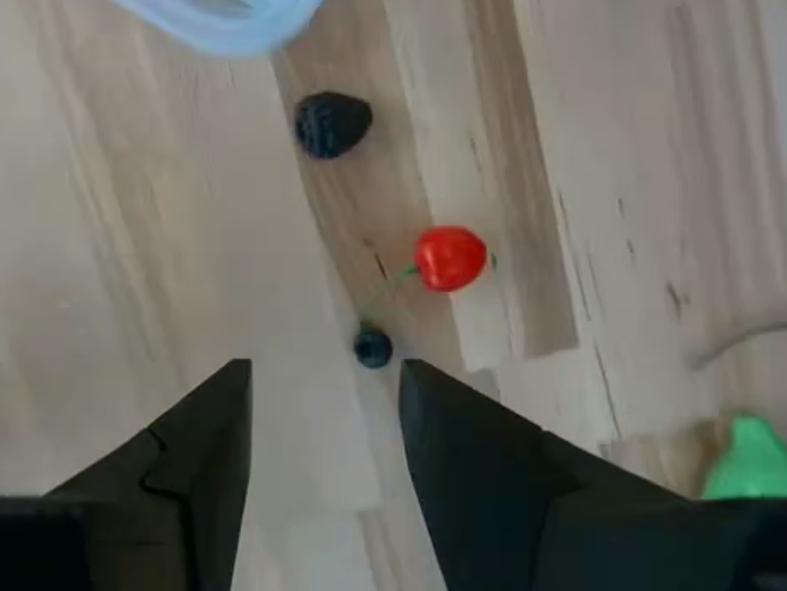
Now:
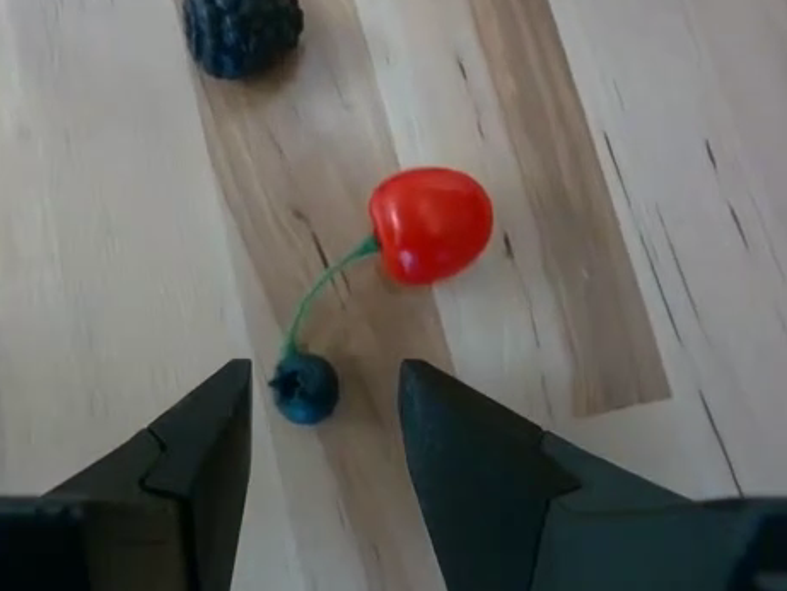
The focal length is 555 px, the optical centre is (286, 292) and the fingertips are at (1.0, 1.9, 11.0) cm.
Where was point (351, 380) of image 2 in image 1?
[398, 343]
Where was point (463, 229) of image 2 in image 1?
[469, 265]
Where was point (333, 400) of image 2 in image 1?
[389, 355]
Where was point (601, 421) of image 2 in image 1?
[539, 360]
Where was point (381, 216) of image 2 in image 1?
[421, 255]
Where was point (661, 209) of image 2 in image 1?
[588, 241]
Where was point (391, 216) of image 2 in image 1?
[427, 256]
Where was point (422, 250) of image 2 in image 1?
[445, 277]
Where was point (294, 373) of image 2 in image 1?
[365, 340]
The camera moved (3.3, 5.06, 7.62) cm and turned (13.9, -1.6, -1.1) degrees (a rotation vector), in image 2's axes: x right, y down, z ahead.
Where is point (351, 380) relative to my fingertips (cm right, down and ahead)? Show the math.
Match in image 1: (398, 343)
Lens distortion: small
Without the rotation = (398, 343) rotated by (-13.9, 1.6, 1.1) degrees = (419, 488)
Disparity in y = 488 − 380 = 108 px
Pixels from centre = 488 − 292 = 196 px
Depth = (focal length × move down − pixels from centre × move ahead) ÷ disparity = (555 × 5.06 − 196 × 7.62) ÷ 108 = (2808.3 − 1493.52) ÷ 108 = 1314.78 ÷ 108 = 12.2 cm
Right of the camera = (x − centre x) × depth ÷ focal length = (351 − 286) × 12.2 ÷ 555 = 1.4 cm
Down from the camera = (y − centre y) × depth ÷ focal length = (380 − 292) × 12.2 ÷ 555 = 1.9 cm
From the fingertips = (right, down, depth) − fingertips = (1.4, 1.9, 12.2) − (1.0, 1.9, 11.0) = (0.4, 0.0, 1.2) cm
Between the fingers? maybe
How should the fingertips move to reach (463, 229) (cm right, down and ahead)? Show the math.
Match in image 1: (469, 265)
Lens distortion: small
Without the rotation = (469, 265) rotated by (-13.9, 1.6, 1.1) degrees = (489, 405)
Disparity in y = 405 − 229 = 176 px
Pixels from centre = 405 − 292 = 113 px
Depth = (focal length × move down − pixels from centre × move ahead) ÷ disparity = (555 × 5.06 − 113 × 7.62) ÷ 176 = (2808.3 − 861.06) ÷ 176 = 1947.24 ÷ 176 = 11.1 cm
Right of the camera = (x − centre x) × depth ÷ focal length = (463 − 286) × 11.1 ÷ 555 = 3.5 cm
Down from the camera = (y − centre y) × depth ÷ focal length = (229 − 292) × 11.1 ÷ 555 = -1.3 cm
From the fingertips = (right, down, depth) − fingertips = (3.5, -1.3, 11.1) − (1.0, 1.9, 11.0) = (2.5, -3.2, 0.1) cm
Between the fingers? no
